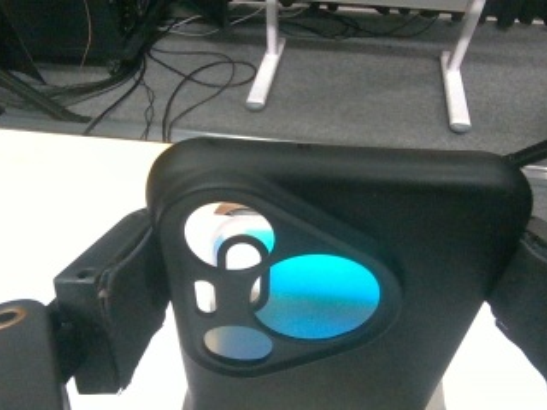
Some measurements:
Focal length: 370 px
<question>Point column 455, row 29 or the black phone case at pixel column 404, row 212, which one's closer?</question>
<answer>Closer: the black phone case at pixel column 404, row 212</answer>
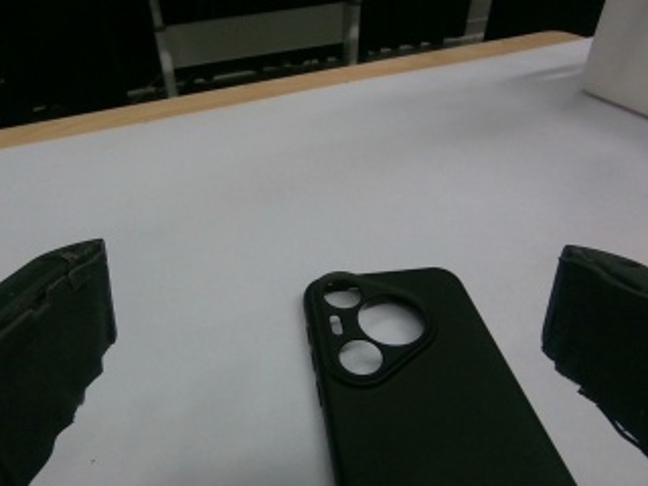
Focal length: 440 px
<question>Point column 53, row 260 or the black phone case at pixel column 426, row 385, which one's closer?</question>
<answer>Closer: point column 53, row 260</answer>
